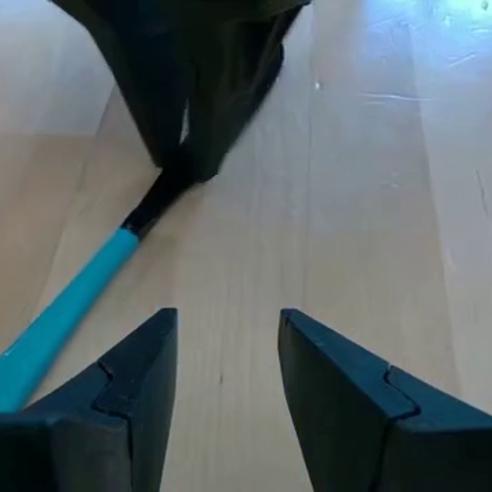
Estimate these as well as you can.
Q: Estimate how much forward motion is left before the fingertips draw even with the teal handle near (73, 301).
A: ~0.045 m
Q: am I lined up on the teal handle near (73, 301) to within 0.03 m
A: No
